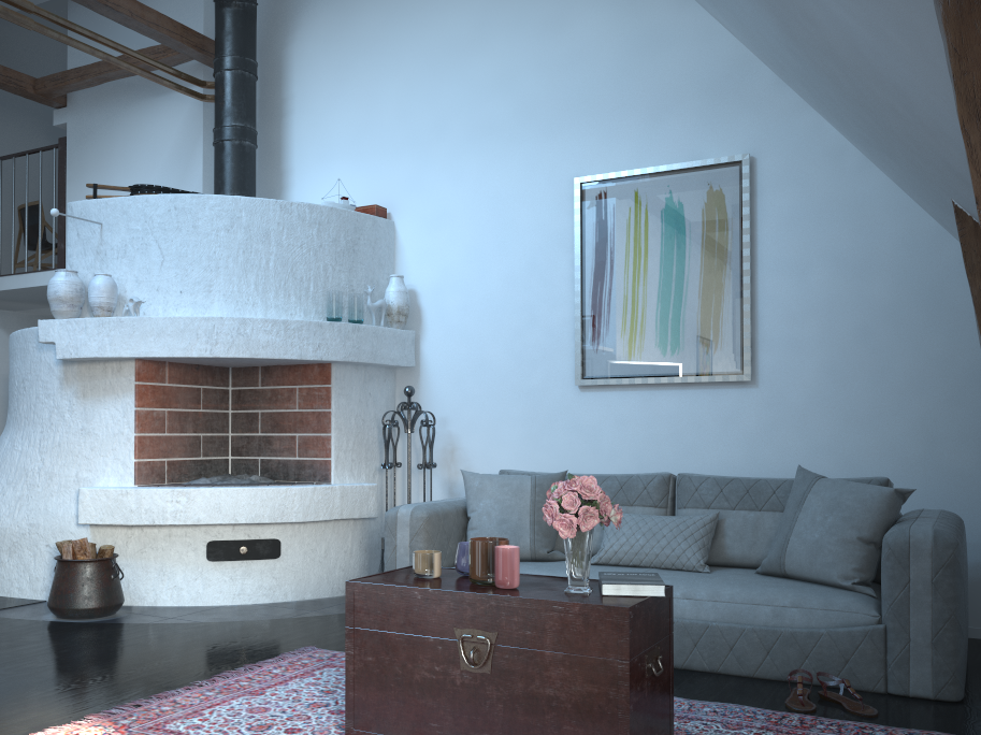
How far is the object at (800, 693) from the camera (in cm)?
337.8
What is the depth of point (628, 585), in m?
2.816
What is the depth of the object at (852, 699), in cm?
332.9
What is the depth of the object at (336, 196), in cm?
588.4
